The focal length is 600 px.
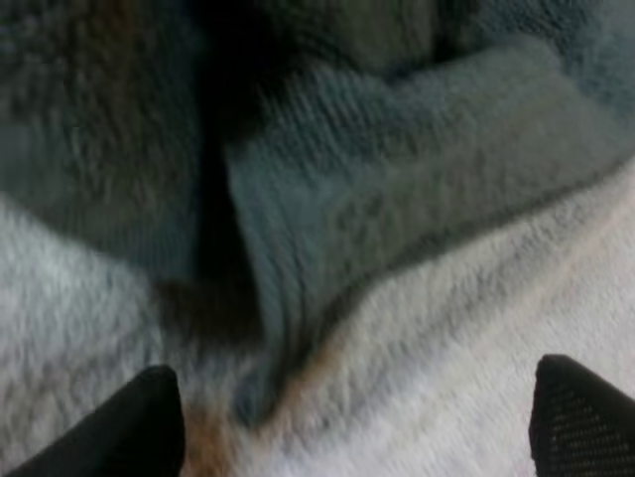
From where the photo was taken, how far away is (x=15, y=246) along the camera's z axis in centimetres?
11.3

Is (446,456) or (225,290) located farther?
(446,456)

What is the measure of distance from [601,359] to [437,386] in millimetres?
103

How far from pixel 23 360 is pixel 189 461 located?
4.3 centimetres

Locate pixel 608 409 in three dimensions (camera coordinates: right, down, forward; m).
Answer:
(0.036, 0.021, 0.079)

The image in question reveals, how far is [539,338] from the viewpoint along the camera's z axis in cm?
22.4

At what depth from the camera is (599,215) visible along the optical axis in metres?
0.245

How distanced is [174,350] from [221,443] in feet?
0.086

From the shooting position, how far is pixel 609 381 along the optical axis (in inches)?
10.22

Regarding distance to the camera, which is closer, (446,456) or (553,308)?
(446,456)

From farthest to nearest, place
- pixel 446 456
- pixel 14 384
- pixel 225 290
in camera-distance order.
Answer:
pixel 446 456, pixel 225 290, pixel 14 384

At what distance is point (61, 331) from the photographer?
0.118m

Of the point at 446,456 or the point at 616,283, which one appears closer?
the point at 446,456

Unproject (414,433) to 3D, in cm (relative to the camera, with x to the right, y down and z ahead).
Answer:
(2.5, 5.6, 18.3)

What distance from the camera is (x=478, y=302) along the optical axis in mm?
200

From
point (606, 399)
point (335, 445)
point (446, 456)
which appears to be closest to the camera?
point (606, 399)

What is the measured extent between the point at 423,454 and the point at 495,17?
13.4 centimetres

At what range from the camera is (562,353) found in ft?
0.772

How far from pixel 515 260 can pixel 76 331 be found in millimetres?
147

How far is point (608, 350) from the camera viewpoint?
0.842 ft

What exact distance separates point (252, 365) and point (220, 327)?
13mm

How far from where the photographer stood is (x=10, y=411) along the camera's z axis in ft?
0.371

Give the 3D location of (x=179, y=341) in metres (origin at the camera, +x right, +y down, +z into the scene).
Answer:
(-0.033, 0.020, 0.133)
